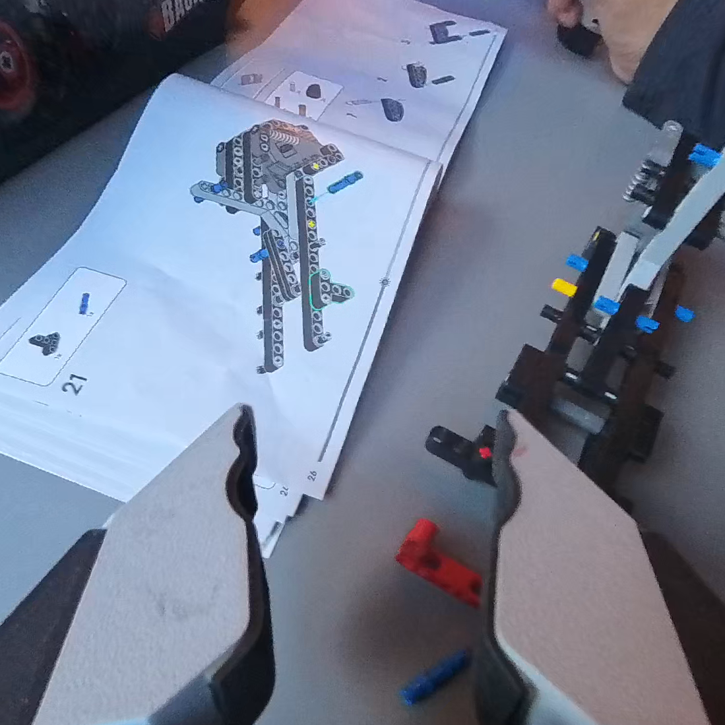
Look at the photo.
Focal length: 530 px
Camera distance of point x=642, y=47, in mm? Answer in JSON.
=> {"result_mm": 364}
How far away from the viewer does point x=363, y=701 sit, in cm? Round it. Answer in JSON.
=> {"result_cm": 14}
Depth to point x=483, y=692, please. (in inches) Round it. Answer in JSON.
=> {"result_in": 3}
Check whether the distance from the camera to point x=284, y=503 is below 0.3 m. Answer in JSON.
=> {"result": true}
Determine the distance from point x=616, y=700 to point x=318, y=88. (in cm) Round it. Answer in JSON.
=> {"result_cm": 33}
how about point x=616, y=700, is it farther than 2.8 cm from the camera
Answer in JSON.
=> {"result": true}
